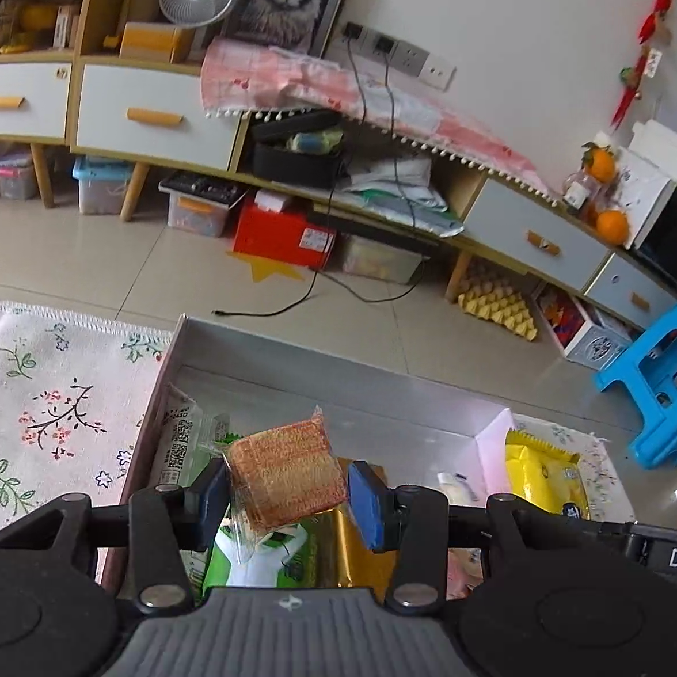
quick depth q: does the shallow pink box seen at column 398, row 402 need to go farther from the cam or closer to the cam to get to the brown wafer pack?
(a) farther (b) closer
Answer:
(b) closer
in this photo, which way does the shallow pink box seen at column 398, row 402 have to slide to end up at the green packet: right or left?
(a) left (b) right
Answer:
(a) left
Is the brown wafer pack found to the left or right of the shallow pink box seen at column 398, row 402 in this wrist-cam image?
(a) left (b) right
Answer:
(a) left
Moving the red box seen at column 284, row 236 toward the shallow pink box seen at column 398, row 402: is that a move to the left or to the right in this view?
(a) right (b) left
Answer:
(a) right
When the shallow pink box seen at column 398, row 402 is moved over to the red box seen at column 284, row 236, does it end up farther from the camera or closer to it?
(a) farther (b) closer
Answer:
(a) farther
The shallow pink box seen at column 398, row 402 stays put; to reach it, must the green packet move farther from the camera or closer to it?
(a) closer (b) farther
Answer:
(b) farther
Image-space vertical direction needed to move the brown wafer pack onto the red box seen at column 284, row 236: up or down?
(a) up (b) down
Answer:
(a) up
